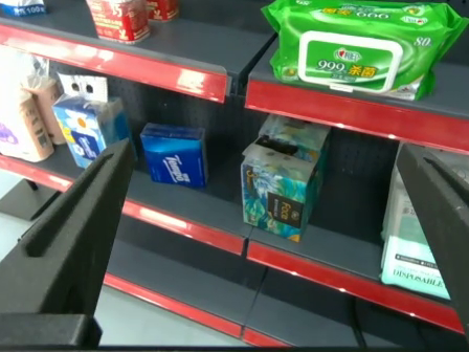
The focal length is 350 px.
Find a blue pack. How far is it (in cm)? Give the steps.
Pixel: (172, 155)
Edges: (144, 152), (205, 158)
Size in the image = √((205 − 144)² + (158 − 152)²) = 61 px
Actual size ≈ 14.9 cm
Distance from the camera = focal length × actual size / size in the image = 350 × 14.9 / 61 = 85.5 cm
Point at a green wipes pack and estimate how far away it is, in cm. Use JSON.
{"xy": [363, 43], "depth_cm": 38.4}
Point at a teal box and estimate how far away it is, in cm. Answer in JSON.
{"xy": [282, 179], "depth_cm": 63.6}
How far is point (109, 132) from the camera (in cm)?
83.3
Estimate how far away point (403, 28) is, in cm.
36.6
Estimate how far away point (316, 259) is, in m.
0.713
